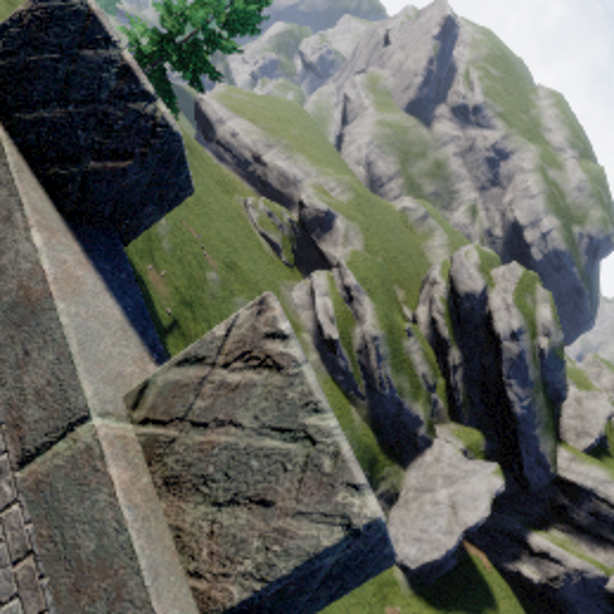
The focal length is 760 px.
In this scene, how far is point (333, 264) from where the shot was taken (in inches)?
2453

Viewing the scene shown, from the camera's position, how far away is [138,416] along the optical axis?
429cm

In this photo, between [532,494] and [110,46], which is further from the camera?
[532,494]

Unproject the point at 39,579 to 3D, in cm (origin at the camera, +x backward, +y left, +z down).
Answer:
(-394, 131, 134)

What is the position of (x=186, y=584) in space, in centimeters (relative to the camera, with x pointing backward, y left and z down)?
(-388, 58, 135)

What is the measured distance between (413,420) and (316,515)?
173 feet

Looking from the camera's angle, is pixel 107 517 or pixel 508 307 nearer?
pixel 107 517

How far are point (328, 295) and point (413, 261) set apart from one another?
14308mm

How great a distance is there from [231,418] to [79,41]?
2669 mm

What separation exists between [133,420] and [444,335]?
55.0 m

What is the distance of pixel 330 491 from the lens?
366cm

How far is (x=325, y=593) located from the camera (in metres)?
4.51

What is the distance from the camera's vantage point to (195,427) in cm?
410

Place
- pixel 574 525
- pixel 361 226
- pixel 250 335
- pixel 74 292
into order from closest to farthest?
pixel 250 335
pixel 74 292
pixel 574 525
pixel 361 226

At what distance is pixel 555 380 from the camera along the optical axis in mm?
57494

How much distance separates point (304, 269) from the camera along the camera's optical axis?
6353cm

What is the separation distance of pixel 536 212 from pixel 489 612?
135 feet

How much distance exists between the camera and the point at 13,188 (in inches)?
188

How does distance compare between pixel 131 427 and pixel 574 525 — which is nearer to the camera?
pixel 131 427

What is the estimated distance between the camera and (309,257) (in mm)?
63784

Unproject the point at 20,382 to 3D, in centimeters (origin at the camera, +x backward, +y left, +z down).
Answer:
(-433, 156, 40)

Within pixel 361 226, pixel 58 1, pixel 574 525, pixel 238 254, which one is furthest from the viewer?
pixel 361 226

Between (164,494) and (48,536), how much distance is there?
589 millimetres
